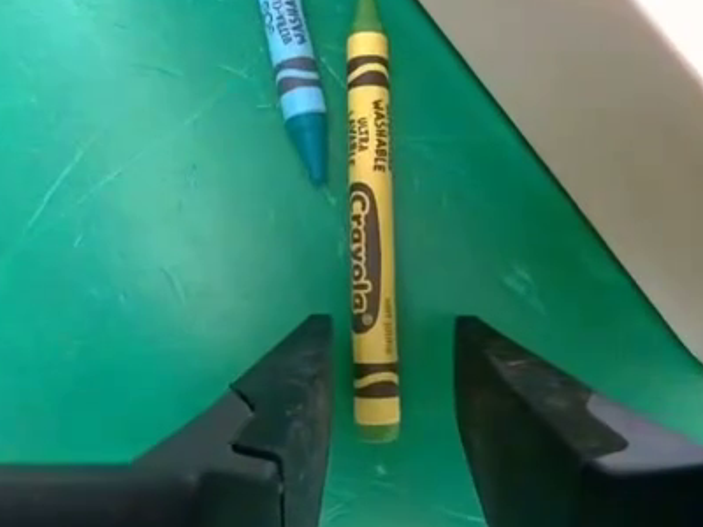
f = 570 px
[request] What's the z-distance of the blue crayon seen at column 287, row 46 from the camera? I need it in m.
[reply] Approximately 0.113 metres.
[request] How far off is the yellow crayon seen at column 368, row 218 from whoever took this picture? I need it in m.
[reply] Approximately 0.109 metres.
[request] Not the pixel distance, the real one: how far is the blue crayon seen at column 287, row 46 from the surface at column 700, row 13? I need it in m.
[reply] Approximately 0.087 metres.
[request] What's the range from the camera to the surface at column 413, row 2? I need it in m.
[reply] Approximately 0.120 metres.
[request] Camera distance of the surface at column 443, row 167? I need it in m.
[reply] Approximately 0.117 metres.
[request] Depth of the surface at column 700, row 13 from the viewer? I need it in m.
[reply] Approximately 0.118 metres.
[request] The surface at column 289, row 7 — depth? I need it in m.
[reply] Approximately 0.114 metres.
